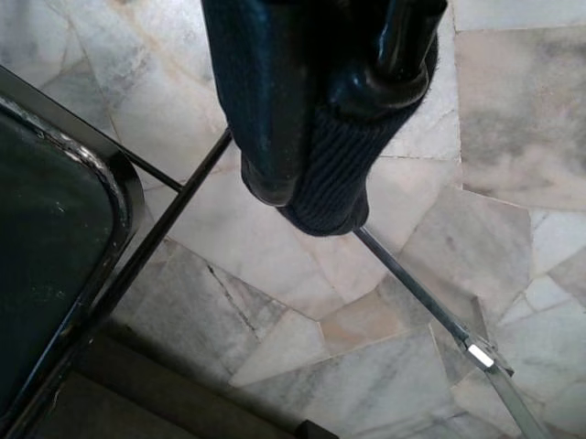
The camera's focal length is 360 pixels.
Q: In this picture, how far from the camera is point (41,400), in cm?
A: 37.6 centimeters
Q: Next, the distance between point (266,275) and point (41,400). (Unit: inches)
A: 18.5 inches
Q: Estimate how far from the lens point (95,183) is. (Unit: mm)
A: 301 millimeters
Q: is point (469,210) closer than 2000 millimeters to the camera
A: yep
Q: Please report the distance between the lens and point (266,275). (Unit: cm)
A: 79.3 centimeters
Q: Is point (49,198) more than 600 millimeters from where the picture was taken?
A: nope
